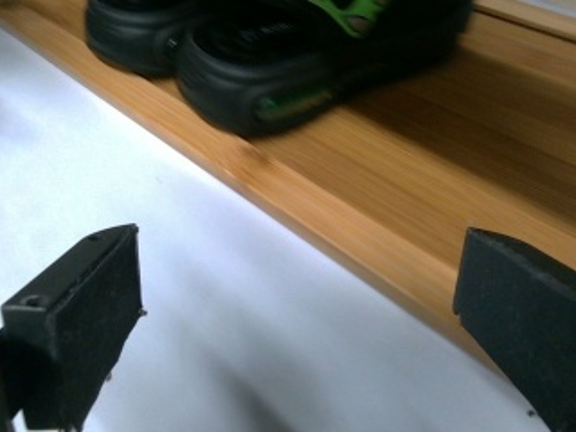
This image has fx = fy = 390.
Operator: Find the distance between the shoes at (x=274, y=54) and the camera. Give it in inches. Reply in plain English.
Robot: The z-distance from the camera to the shoes at (x=274, y=54) is 6.9 inches.
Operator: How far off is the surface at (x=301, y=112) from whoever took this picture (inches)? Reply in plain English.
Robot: From where the picture was taken, the surface at (x=301, y=112) is about 7.4 inches away.
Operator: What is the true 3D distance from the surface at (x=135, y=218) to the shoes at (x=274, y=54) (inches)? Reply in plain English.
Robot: Taking depth into account, the surface at (x=135, y=218) and the shoes at (x=274, y=54) are 3.8 inches apart.
